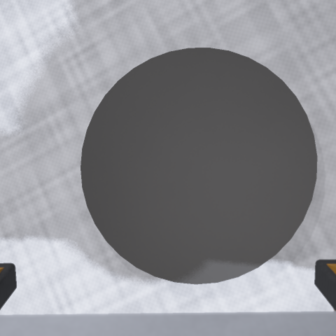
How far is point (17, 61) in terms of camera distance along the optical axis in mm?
195

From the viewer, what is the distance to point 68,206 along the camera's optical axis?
7.18 inches

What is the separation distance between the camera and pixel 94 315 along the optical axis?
8.3 cm

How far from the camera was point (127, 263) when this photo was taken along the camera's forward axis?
0.175m

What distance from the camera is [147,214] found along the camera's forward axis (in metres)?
0.171

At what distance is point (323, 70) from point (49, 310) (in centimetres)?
14.4

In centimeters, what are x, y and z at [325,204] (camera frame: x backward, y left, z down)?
(-16.2, -5.8, 1.3)

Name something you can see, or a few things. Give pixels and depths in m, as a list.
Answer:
- coaster (198, 165): 0.169 m

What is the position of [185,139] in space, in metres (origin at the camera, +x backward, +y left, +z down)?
(-0.171, -0.007, -0.011)

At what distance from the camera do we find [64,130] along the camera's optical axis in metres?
0.186

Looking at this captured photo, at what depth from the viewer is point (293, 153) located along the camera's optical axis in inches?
6.40

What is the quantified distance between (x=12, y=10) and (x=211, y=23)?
91 mm

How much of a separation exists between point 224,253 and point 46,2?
13.3 centimetres

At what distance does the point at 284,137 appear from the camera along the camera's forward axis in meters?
0.164
